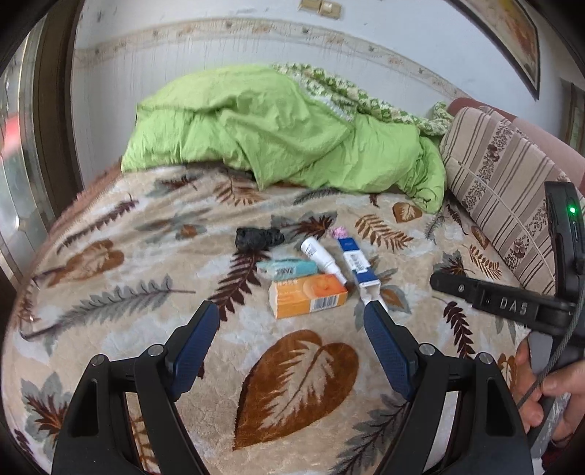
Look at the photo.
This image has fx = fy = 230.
1. The point at (332,221) — depth? No need to be exact. Reply in plain English.
The point at (332,221) has a depth from the camera of 495 mm.
2. depth of the point at (474,250)
No need to be exact. Reply in plain English.
From where the picture was taken, the point at (474,250) is about 502 mm away.
3. is the point at (274,164) closer than 400 mm to the camera
No
4. Need depth of the point at (414,185) from the camera. No need to be exact. Reply in plain English.
Looking through the camera, the point at (414,185) is about 714 mm away.
5. which one closer to camera, the point at (342,339) or the point at (195,167)? Reply in plain English.
Between the point at (342,339) and the point at (195,167), the one more in the foreground is the point at (342,339).
6. How much distance separates the camera from the point at (281,61)? No need to be exact. Reply in plain English.
The point at (281,61) appears at a camera distance of 660 mm.
7. Estimate how far the point at (195,167) lies from the point at (281,61) in the physical scene. No need to be exact. Reply in plain English.
The segment joining the point at (281,61) and the point at (195,167) has a length of 551 mm.
